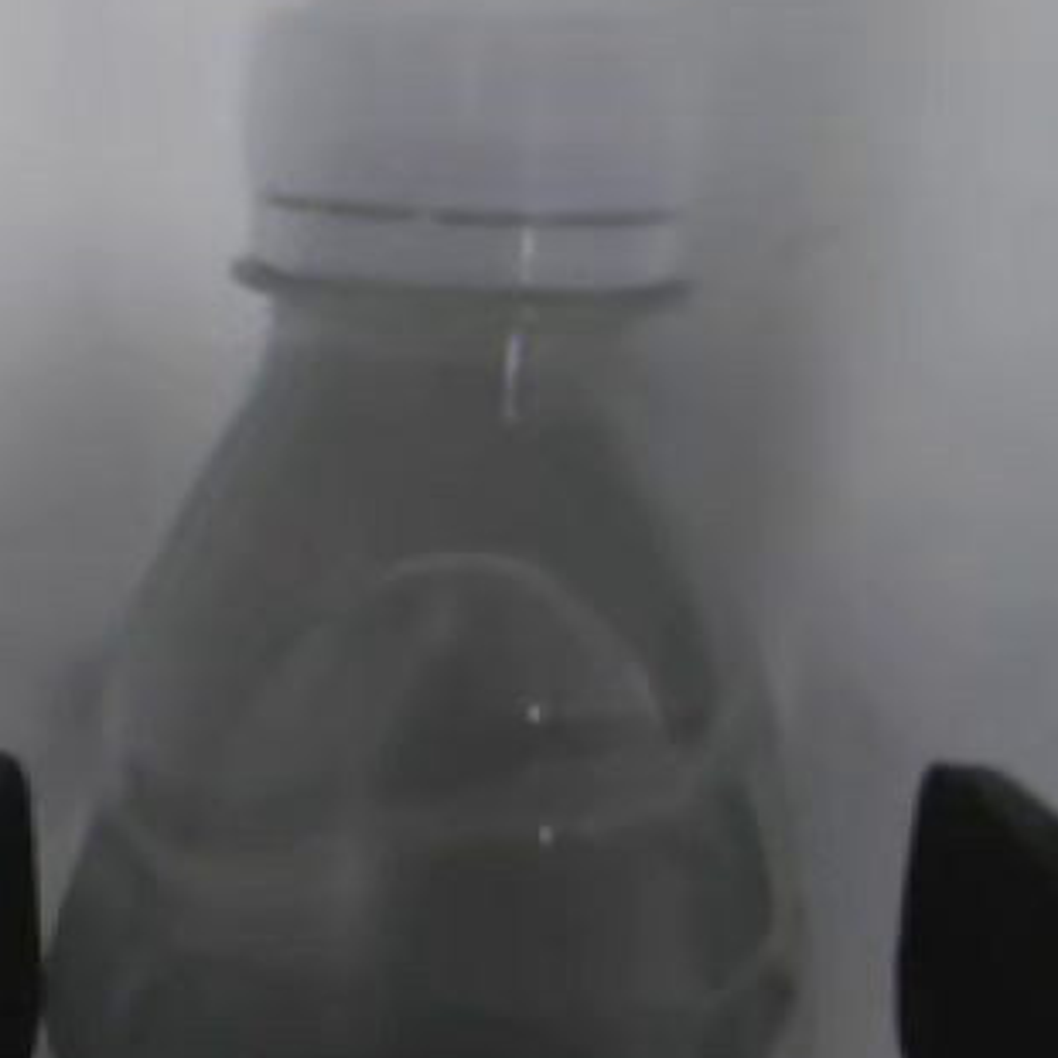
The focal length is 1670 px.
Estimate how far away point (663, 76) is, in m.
0.146
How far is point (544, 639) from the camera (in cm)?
15.4
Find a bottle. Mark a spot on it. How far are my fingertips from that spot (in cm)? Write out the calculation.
Where the fingertips would meet: pixel (468, 933), depth ≈ 12.0 cm
Bottle: pixel (418, 1011), depth ≈ 15.3 cm
Forward = object depth − fingertip depth = 15.3 − 12.0 = 3.3 cm
Right of the fingertips ≈ -0.4 cm
Down from the fingertips ≈ 1.7 cm
Distance = √(forward² + right² + down²) = √(3.3² + (-0.4)² + 1.7²) = 3.7 cm
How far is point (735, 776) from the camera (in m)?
0.160
